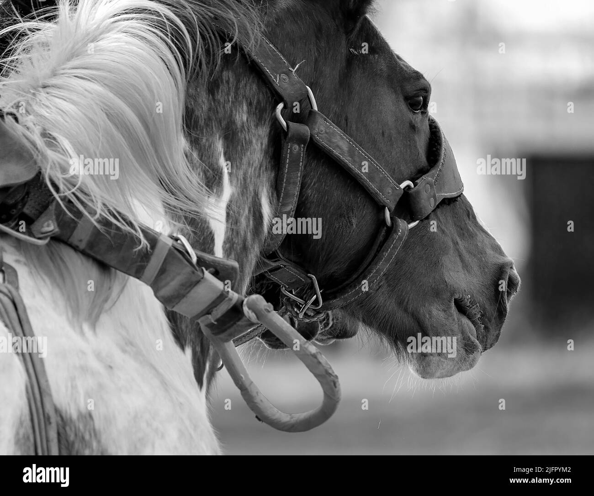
**Question:** Please tell me the depth of the leather halter located at <360, 171> as seen from the camera. Roughly is fine.
**Answer:** About 5 feet.

**Question:** Range to the leather strap located at <289, 178>? Roughly is fine.
**Answer:** About 4 feet.

**Question:** distance camera point <73, 155>
Roughly is fine.
**Answer:** About 4 feet.

**Question:** What distance is point <325, 195> from the camera at? Roughly is fine.
**Answer:** About 5 feet.

**Question:** Tell me which of point <359, 250> and point <48, 244> is more distant from the lens.
**Answer:** Point <359, 250>.

